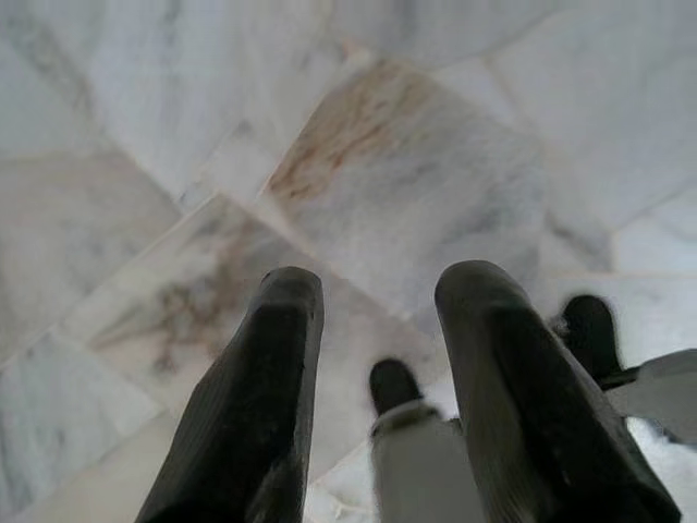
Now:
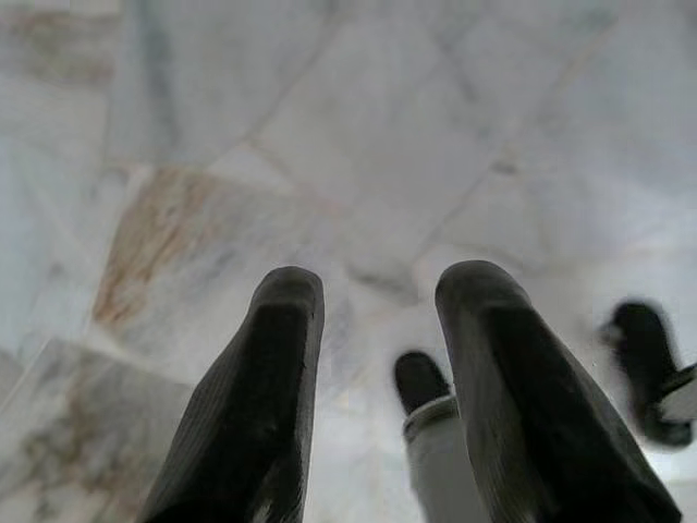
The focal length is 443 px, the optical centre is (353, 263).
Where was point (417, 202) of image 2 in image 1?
[638, 172]
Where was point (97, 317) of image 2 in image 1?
[272, 188]
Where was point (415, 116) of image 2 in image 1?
[663, 86]
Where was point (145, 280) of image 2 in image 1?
[334, 165]
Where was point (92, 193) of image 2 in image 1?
[300, 62]
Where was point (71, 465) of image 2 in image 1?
[204, 327]
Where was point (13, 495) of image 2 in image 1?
[140, 336]
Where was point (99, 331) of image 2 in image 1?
[271, 203]
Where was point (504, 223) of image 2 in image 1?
out of view
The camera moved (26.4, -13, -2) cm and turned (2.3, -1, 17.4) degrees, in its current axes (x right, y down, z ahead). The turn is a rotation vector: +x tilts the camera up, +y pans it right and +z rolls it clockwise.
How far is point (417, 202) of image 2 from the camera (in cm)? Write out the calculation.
Match in image 1: (638, 172)
Lens distortion: small
Corrected for the turn = (638, 172) rotated by (-2.3, 1, -17.4) degrees = (608, 107)
Shift in x = 608 - 417 = 191 px
Pixels from centre = 608 - 353 = 255 px
Depth = (focal length * move right - pixels from centre * move ahead) / shift = (443 * 26.4 - 255 * (-2)) / 191 = (11695.2 - (-510)) / 191 = 12205.2 / 191 = 63.9 cm
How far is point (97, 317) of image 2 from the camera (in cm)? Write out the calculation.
Match in image 1: (272, 188)
Lens distortion: small
Corrected for the turn = (272, 188) rotated by (-2.3, 1, -17.4) degrees = (264, 232)
Shift in x = 264 - 97 = 167 px
Pixels from centre = 264 - 353 = -89 px
Depth = (focal length * move right - pixels from centre * move ahead) / shift = (443 * 26.4 - (-89) * (-2)) / 167 = (11695.2 - 178) / 167 = 11517.2 / 167 = 69.0 cm
